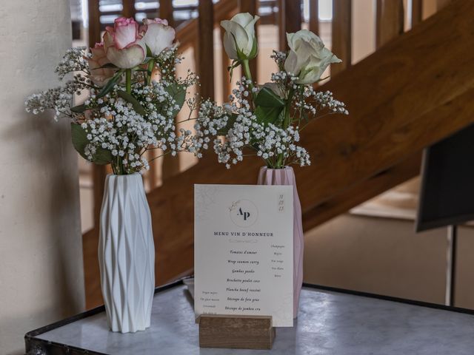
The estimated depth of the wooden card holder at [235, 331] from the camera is 5 feet.
